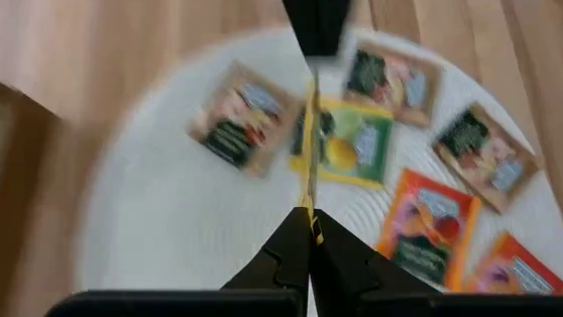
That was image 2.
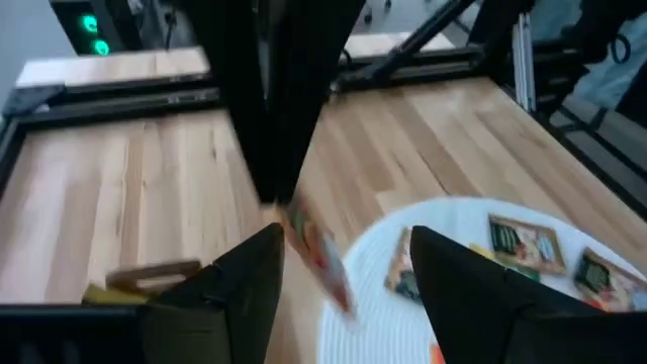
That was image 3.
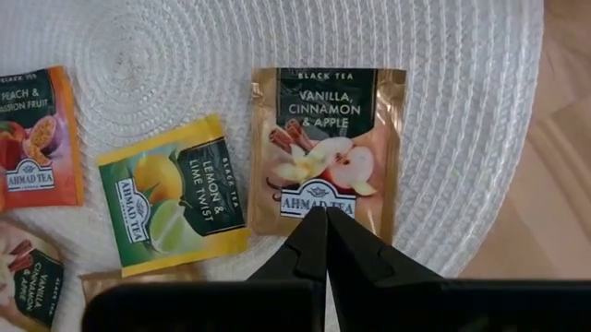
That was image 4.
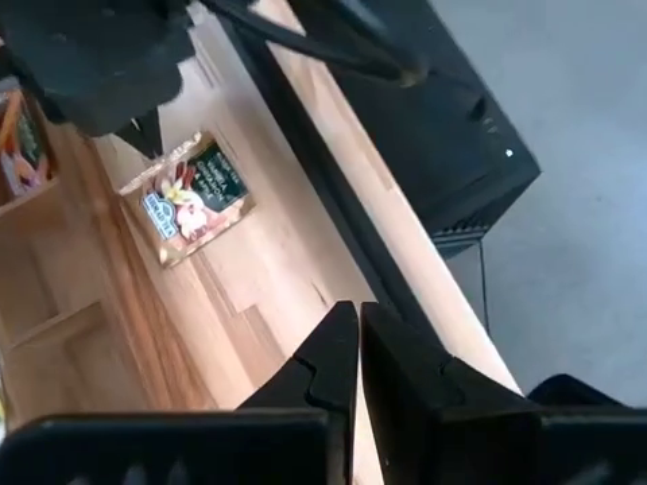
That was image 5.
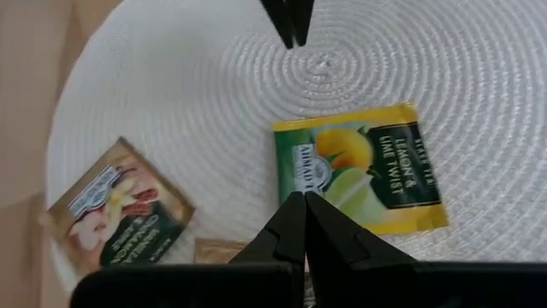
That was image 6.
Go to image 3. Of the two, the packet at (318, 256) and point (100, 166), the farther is point (100, 166).
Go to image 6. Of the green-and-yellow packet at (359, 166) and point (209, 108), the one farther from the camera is point (209, 108).
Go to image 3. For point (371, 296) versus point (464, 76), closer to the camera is point (371, 296).
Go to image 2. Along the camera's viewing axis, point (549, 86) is 30 centimeters out.
